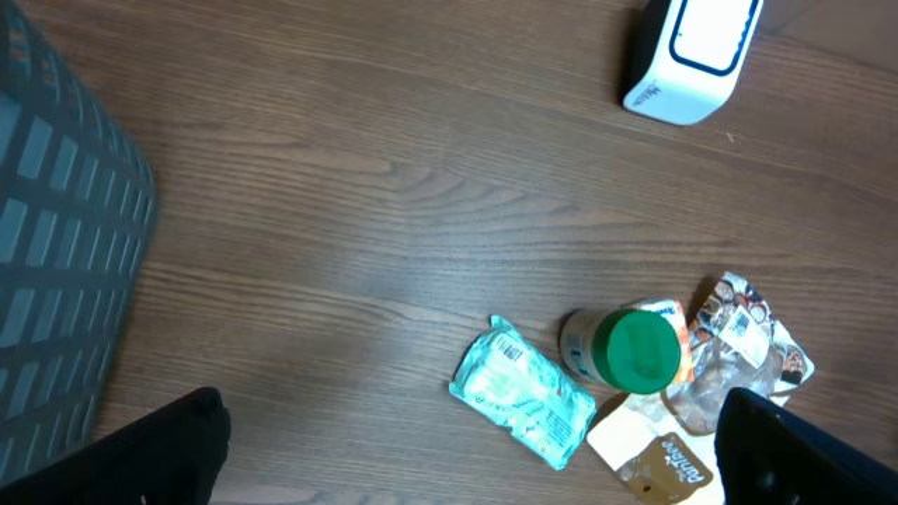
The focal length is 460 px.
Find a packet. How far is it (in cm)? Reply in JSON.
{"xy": [510, 383], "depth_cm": 39.0}
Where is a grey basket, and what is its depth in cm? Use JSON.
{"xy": [76, 177], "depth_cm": 24.1}
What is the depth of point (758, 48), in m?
0.517
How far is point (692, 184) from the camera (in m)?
0.479
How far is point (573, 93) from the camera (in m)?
0.460
